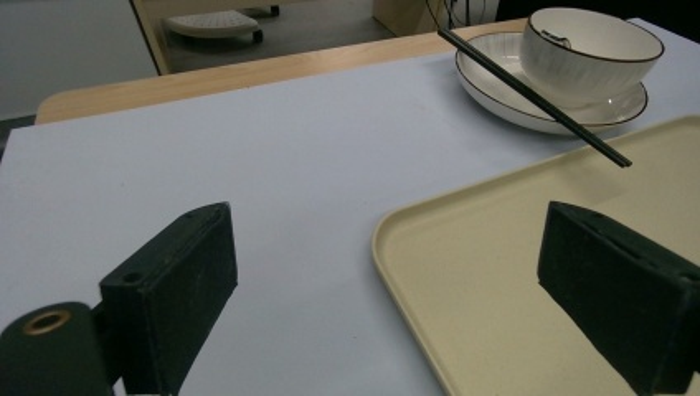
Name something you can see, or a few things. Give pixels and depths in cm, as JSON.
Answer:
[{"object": "tray", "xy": [496, 273], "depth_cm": 22.8}]

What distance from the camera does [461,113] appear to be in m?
0.354

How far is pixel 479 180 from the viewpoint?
0.951 feet

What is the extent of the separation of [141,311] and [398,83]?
0.367 meters

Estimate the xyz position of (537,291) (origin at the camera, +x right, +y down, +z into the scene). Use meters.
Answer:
(0.116, 0.058, 0.220)

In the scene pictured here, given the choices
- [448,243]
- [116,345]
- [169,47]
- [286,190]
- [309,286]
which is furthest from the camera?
[169,47]

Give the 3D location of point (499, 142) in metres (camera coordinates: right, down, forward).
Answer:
(0.135, -0.050, 0.324)

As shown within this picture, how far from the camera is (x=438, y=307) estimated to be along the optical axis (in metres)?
0.211

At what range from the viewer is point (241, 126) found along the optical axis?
327 millimetres

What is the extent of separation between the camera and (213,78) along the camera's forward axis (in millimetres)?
418

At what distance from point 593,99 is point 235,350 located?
0.353 meters

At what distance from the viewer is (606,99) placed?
1.057ft

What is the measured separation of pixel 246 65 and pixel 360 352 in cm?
37.7

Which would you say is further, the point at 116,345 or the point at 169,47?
the point at 169,47

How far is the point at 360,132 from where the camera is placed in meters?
0.327

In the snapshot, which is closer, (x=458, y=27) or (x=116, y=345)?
(x=116, y=345)

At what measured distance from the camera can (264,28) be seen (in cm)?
188.9

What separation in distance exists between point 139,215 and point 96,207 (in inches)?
1.33
